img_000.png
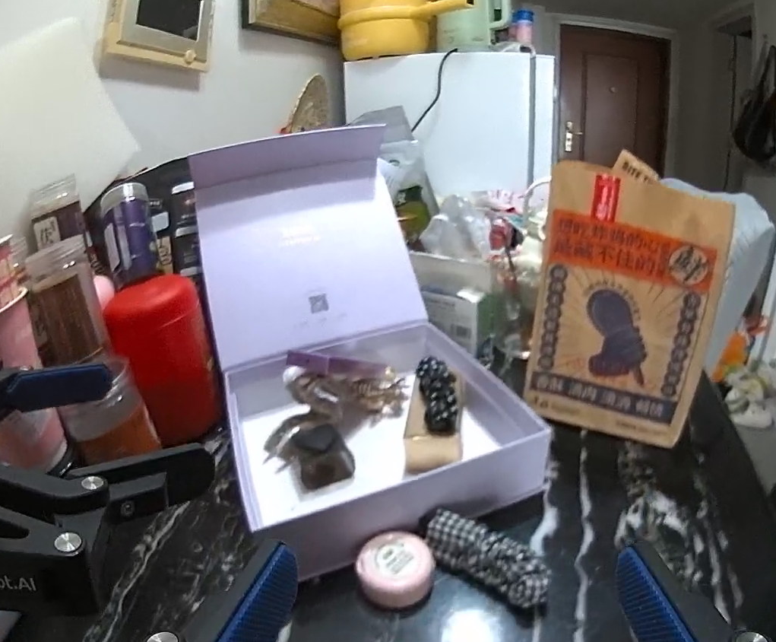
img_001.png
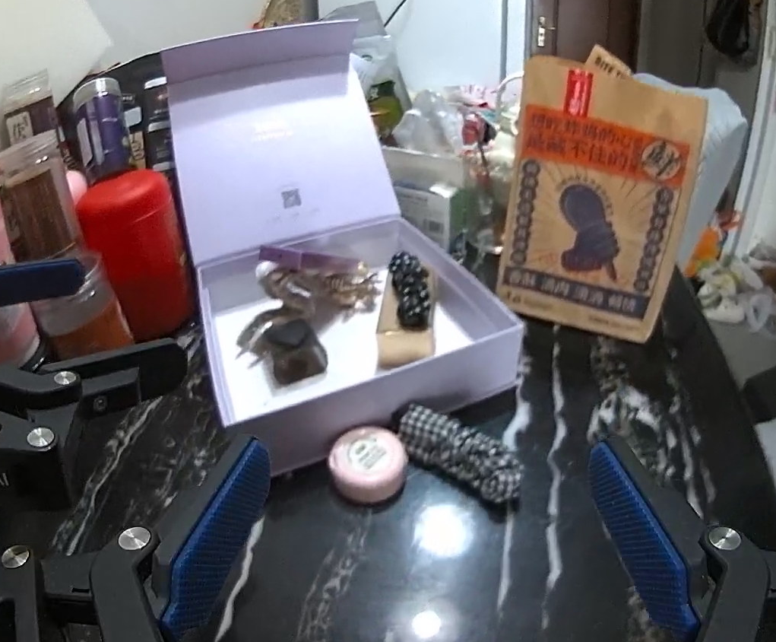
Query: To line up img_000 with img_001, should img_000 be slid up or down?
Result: up
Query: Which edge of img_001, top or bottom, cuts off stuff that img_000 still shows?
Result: top
